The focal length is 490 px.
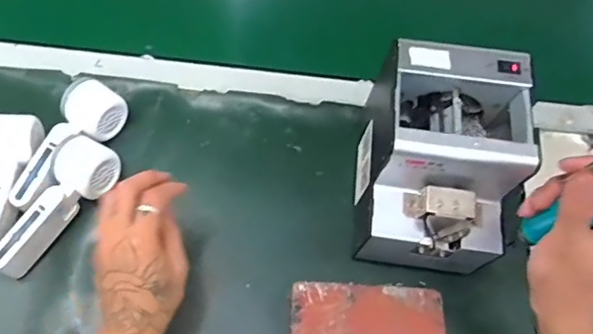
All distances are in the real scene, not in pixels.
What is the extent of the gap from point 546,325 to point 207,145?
38.5 centimetres

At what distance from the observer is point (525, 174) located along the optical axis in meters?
0.466

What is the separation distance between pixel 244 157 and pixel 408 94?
0.196 metres

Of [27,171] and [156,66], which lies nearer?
[27,171]

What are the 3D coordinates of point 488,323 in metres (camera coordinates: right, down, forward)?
(0.197, 0.166, 0.528)

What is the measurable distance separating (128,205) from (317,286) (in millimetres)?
199

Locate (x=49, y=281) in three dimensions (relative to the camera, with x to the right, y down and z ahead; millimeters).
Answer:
(-267, 123, 486)

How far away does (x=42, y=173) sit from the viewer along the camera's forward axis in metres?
0.496

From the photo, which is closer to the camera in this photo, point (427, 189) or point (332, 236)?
point (427, 189)

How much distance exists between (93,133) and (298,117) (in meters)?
0.240

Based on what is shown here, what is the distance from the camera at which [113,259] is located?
0.385 meters

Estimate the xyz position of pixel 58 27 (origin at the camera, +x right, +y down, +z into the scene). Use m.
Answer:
(-0.499, -0.290, 0.991)

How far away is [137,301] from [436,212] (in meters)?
0.277

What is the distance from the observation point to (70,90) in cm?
53.8

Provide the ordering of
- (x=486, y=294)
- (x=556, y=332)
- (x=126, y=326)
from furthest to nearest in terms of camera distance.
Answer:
(x=486, y=294)
(x=556, y=332)
(x=126, y=326)

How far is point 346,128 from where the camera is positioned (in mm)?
599

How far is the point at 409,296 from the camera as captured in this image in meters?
0.487

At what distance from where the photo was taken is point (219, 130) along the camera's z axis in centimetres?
58.6

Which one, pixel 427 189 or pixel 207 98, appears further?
pixel 207 98

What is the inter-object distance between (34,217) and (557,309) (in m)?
0.494

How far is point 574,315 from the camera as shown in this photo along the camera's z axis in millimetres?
423

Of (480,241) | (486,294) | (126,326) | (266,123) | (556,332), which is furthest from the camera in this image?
(266,123)

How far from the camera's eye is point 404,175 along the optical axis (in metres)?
0.492
